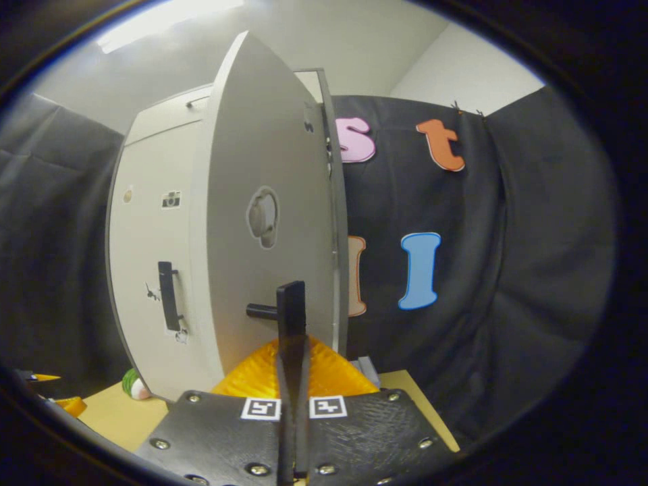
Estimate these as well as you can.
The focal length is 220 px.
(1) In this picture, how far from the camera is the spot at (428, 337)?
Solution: Approximately 41.7 cm.
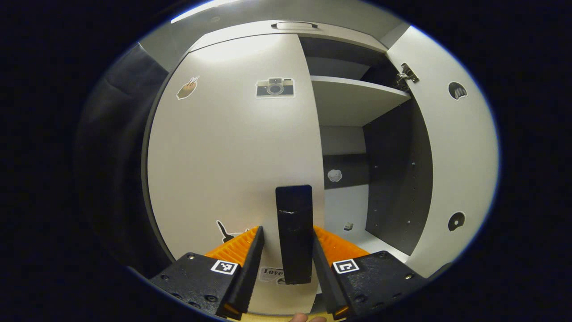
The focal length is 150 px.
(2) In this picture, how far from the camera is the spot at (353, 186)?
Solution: Approximately 42.6 cm.
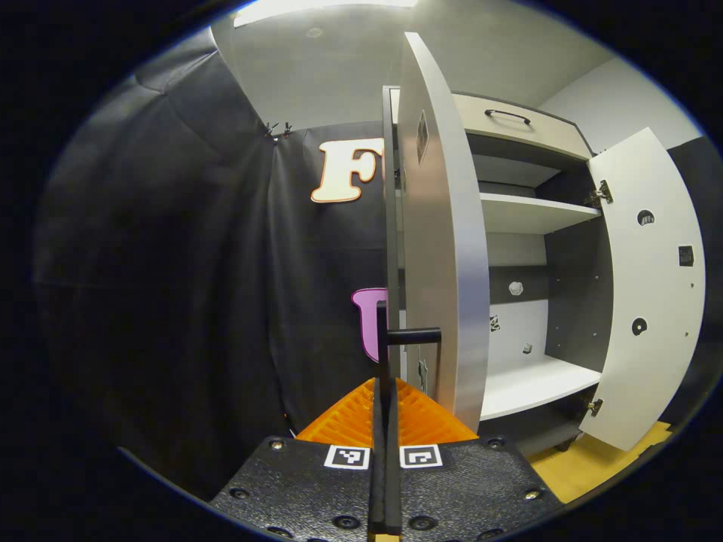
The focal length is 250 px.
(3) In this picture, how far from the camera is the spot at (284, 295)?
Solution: Approximately 78.6 cm.
